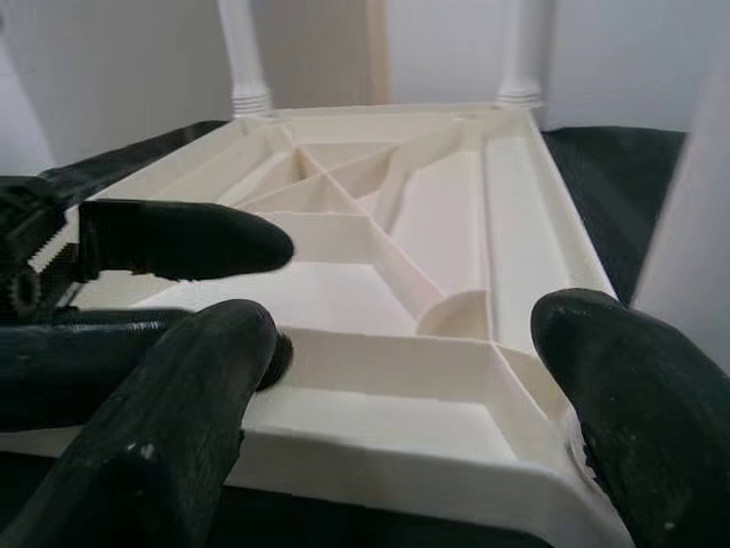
> Assess if the spot at x=337, y=405 is at a larger distance from the camera than the spot at x=54, y=308. True or false?
True.
> Which one is less deep in the scene, the spot at x=42, y=185 or the spot at x=646, y=418?
The spot at x=646, y=418.
> Could you check which is nearer to the camera, the spot at x=381, y=31 or the spot at x=615, y=161?
The spot at x=615, y=161.
> distance from camera to the spot at x=536, y=96, in centimetres?
46.0 cm.
> I'm wondering how far the spot at x=54, y=308 is from the spot at x=615, y=161. Report lengths in centimetres.
44.2 cm.
